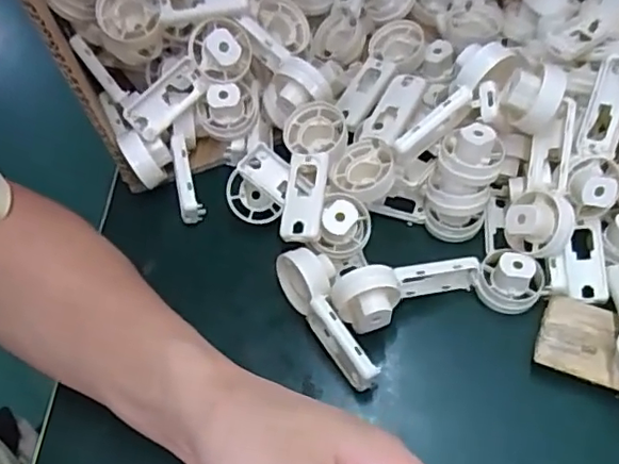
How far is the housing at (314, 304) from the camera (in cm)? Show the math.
Opposite edges: (294, 249), (365, 392)
Actual span ≈ 9.4 cm
Span in pixels = √((365 − 294)² + (392 − 249)²) = 160 px
Focal length ≈ 610 px
Distance from the camera = focal length × actual span / span in pixels = 610 × 9.4 / 160 = 35.8 cm
